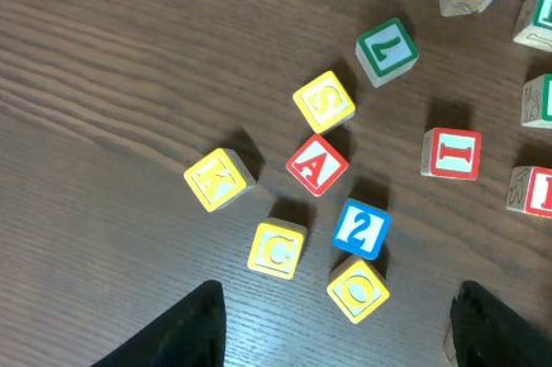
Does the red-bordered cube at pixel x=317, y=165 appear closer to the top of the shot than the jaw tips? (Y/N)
Y
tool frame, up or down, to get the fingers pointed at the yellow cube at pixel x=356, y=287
Down
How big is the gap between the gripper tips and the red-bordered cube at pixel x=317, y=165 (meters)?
About 0.164 meters
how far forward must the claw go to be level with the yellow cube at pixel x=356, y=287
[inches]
About 4.8 inches
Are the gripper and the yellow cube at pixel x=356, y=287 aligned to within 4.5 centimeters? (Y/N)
N
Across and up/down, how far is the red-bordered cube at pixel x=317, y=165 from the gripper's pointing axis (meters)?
0.011 meters left, 0.044 meters down
